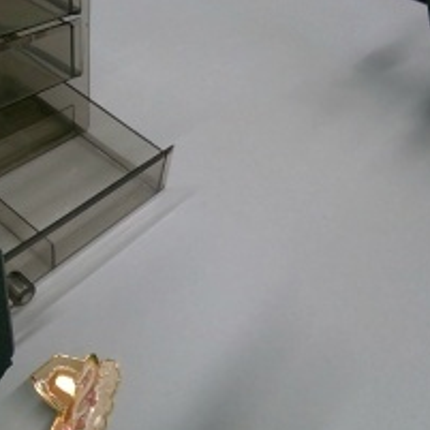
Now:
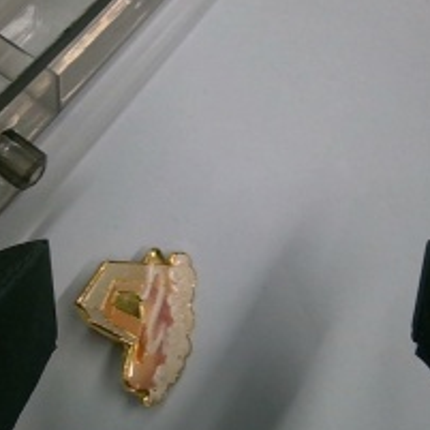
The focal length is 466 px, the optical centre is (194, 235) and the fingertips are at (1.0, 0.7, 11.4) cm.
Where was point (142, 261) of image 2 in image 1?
[82, 360]
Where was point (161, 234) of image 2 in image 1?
[102, 348]
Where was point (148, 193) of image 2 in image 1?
[99, 322]
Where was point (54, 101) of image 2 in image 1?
[50, 260]
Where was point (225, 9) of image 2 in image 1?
[178, 216]
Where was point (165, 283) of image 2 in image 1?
[95, 376]
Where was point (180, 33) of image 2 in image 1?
[145, 228]
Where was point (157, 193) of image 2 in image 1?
[105, 322]
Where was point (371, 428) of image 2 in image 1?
out of view
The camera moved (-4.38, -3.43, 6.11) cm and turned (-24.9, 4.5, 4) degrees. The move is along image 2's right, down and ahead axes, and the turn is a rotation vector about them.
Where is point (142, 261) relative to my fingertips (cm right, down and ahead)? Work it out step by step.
Match in image 1: (82, 360)
Lens distortion: small
With the camera's turn undone = (82, 360) rotated by (24.9, -4.5, -4) degrees = (47, 163)
Shift in y = 163 - 261 = -98 px
Pixels from centre = 163 - 235 = -72 px
Depth = (focal length * move down - pixels from centre * move ahead) / shift = (466 * (-3.43) - (-72) * 6.11) / (-98) = (-1598.38 - (-439.92)) / (-98) = -1158.46 / (-98) = 11.8 cm
Right of the camera = (x - centre x) * depth / focal length = (142 - 194) * 11.8 / 466 = -1.3 cm
Down from the camera = (y - centre y) * depth / focal length = (261 - 235) * 11.8 / 466 = 0.7 cm
From the fingertips = (right, down, depth) - fingertips = (-1.3, 0.7, 11.8) - (1.0, 0.7, 11.4) = (-2.3, 0.0, 0.4) cm
Between the fingers? maybe
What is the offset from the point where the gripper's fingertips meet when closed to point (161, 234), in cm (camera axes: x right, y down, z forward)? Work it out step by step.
Match in image 1: (102, 348)
Lens distortion: small
With the camera's turn undone = (102, 348) rotated by (24.9, -4.5, -4) degrees = (65, 150)
Shift in x = 65 - 161 = -96 px
Pixels from centre = 65 - 194 = -129 px
Depth = (focal length * move right - pixels from centre * move ahead) / shift = (466 * (-4.38) - (-129) * 6.11) / (-96) = (-2041.08 - (-788.19)) / (-96) = -1252.89 / (-96) = 13.1 cm
Right of the camera = (x - centre x) * depth / focal length = (161 - 194) * 13.1 / 466 = -0.9 cm
Down from the camera = (y - centre y) * depth / focal length = (234 - 235) * 13.1 / 466 = 0.0 cm
From the fingertips = (right, down, depth) - fingertips = (-0.9, 0.0, 13.1) - (1.0, 0.7, 11.4) = (-1.9, -0.7, 1.7) cm
Between the fingers? no
